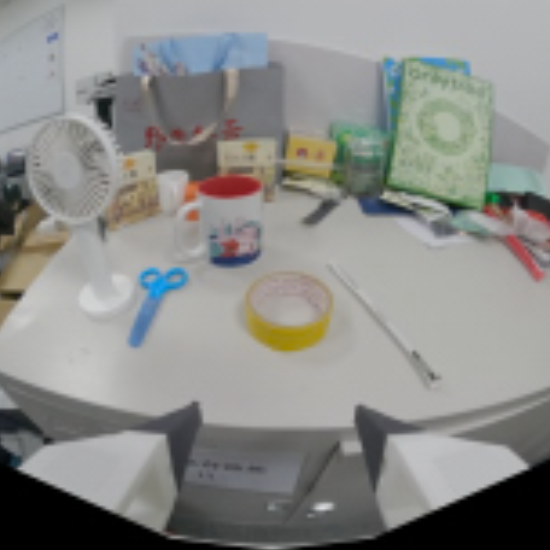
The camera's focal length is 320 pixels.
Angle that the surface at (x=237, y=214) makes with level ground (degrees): 88°
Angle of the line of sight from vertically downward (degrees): 53°
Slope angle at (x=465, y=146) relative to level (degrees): 66°
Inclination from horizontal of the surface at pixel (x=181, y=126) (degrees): 85°
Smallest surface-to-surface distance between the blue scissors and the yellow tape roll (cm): 9 centimeters
